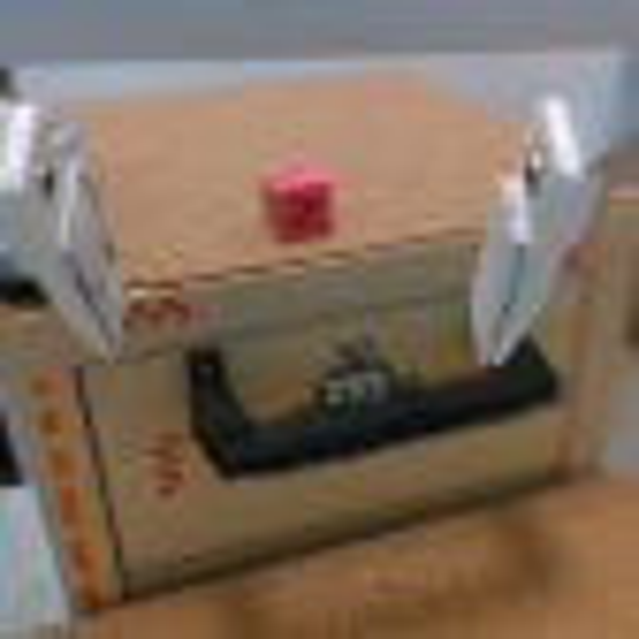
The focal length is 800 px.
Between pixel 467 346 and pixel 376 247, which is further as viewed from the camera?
pixel 467 346

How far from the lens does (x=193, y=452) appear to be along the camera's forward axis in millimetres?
513

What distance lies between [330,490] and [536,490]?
0.181 m

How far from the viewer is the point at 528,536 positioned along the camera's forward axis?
58.5 centimetres

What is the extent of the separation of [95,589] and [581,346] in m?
0.381

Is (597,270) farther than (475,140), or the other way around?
(475,140)

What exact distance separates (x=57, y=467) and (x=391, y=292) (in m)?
0.230

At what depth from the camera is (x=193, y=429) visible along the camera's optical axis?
18.11 inches

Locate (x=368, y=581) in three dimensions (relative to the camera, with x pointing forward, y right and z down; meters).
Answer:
(0.550, 0.028, 0.180)

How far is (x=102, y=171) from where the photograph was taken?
604 millimetres

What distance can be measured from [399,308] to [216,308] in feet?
0.394

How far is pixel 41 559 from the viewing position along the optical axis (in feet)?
2.471

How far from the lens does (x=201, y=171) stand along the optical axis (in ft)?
1.969

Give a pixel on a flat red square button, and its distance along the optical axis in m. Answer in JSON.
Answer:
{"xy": [285, 201], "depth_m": 0.479}

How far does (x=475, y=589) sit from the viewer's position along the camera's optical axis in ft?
1.784

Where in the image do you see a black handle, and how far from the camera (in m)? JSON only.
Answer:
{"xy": [391, 422], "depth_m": 0.455}

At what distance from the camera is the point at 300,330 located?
0.496 m

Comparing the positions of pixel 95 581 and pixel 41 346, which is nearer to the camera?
pixel 41 346

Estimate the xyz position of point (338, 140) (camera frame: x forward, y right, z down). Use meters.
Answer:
(0.652, 0.009, -0.147)
